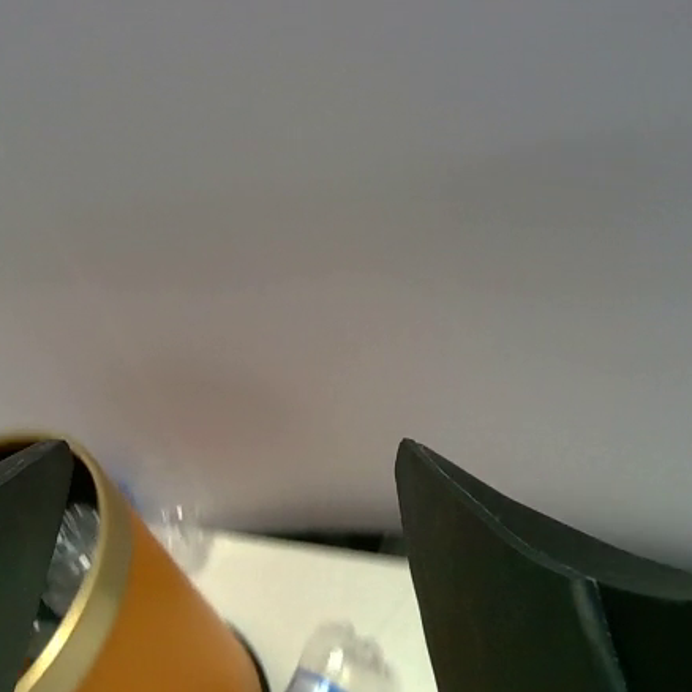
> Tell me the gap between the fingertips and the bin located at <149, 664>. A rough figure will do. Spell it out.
Twenty-four centimetres.
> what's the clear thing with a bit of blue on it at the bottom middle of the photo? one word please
bottle
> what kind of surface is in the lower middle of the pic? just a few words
a flat, whitish surface
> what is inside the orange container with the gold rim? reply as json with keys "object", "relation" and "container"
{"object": "clear, shiny plastic-looking item", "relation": "in", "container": "orange container"}
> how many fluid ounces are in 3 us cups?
3 us cups is 24 us fluid ounces.
